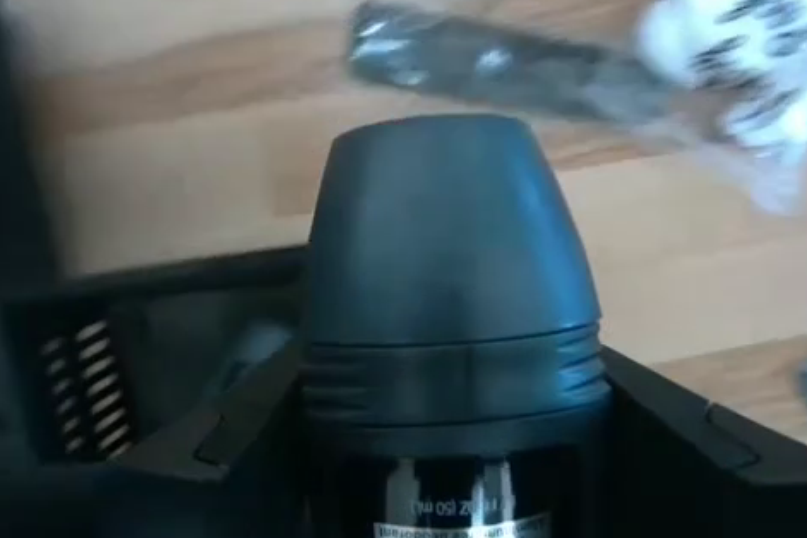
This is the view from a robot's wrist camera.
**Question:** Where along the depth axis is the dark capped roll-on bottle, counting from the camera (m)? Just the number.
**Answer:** 0.071

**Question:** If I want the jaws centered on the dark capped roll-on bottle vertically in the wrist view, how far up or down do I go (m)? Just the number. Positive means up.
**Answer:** +0.020

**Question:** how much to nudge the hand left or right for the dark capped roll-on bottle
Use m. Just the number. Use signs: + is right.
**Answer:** -0.004

